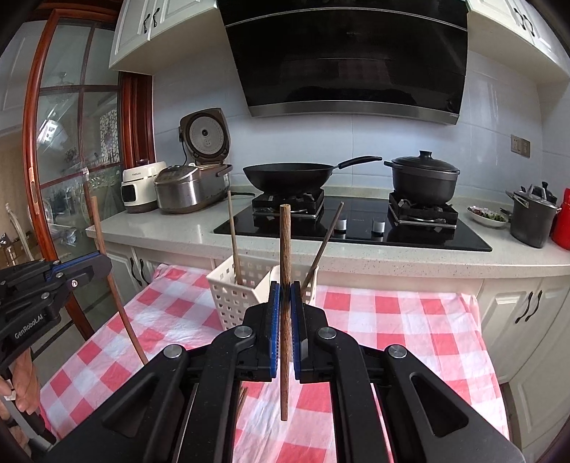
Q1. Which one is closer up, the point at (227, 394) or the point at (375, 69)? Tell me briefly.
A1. The point at (227, 394).

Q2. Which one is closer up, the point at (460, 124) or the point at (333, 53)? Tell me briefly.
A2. The point at (333, 53).

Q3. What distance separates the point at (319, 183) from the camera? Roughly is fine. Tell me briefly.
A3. Around 684mm.

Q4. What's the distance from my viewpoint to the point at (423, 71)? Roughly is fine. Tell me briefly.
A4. The depth is 543mm.

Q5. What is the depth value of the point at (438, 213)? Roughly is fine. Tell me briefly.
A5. 567mm.

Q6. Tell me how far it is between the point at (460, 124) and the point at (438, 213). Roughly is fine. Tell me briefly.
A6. Roughly 583mm.

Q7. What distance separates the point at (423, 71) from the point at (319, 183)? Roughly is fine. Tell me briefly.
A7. Around 609mm.

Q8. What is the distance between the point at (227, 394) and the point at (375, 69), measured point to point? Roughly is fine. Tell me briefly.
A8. I get 915mm.

